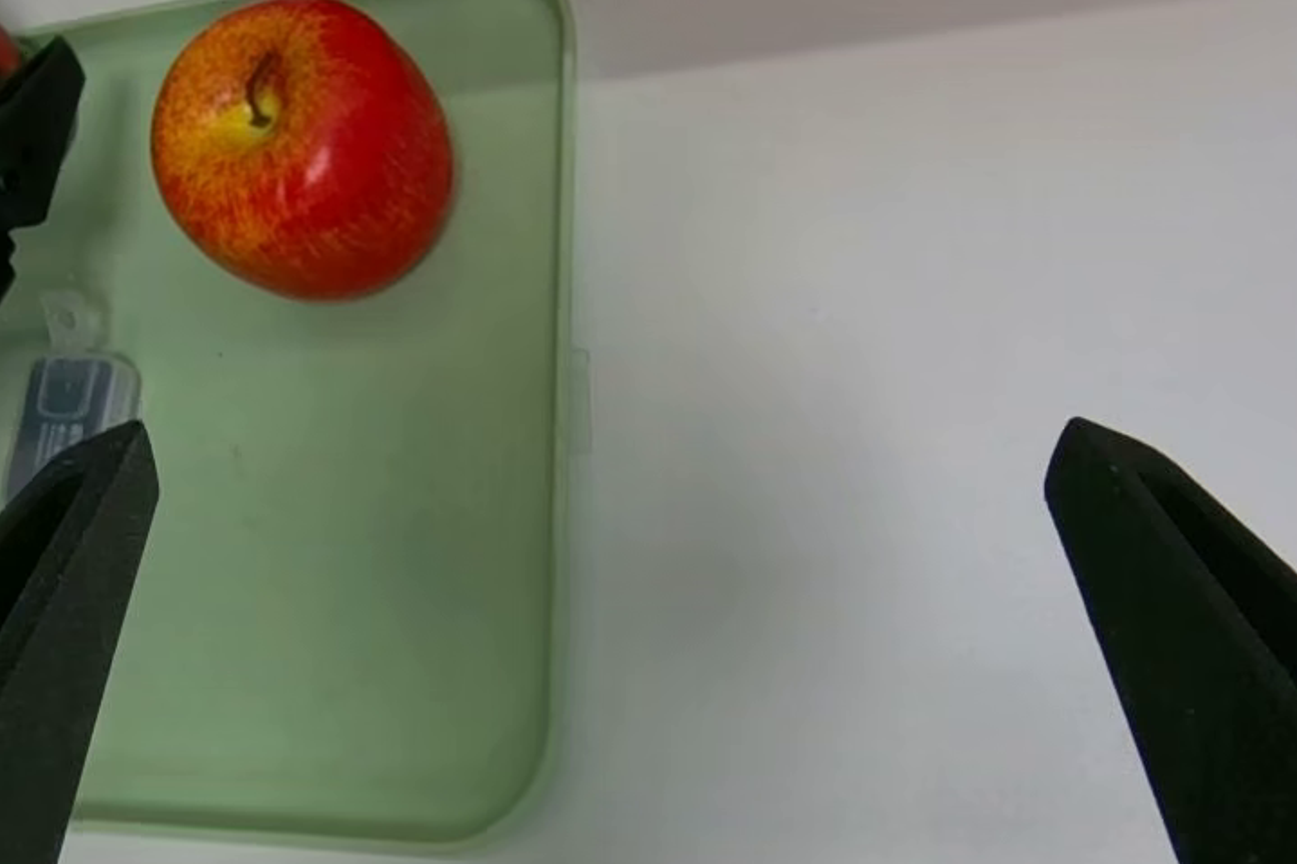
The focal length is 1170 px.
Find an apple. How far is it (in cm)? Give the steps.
Location: (298, 125)
Edges: (194, 40), (416, 262)
Size in pixels = √((416 - 194)² + (262 - 40)²) = 314 px
Physical size ≈ 8.3 cm
Depth = focal length · physical size / size in pixels = 1170 · 8.3 / 314 = 30.9 cm
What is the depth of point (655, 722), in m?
0.310
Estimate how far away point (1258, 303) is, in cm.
28.7
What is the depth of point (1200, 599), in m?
0.087
